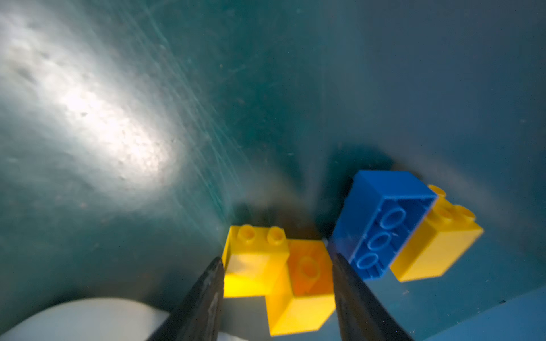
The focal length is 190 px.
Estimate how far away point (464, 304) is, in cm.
28.9
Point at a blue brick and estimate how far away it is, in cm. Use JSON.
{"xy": [389, 201], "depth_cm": 8.9}
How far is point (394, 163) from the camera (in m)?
0.11
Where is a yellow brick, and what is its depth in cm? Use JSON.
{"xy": [448, 231], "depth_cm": 9.1}
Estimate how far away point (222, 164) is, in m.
0.09
